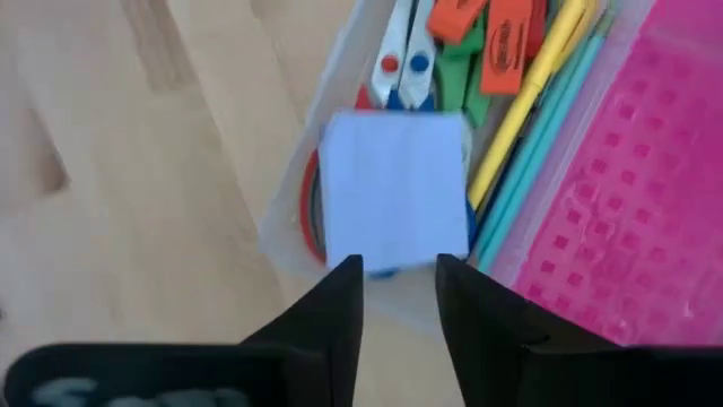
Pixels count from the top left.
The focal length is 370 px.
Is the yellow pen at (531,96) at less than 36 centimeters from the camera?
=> Yes
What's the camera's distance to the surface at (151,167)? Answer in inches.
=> 8.5 inches
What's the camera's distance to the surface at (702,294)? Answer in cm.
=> 21.0 centimeters
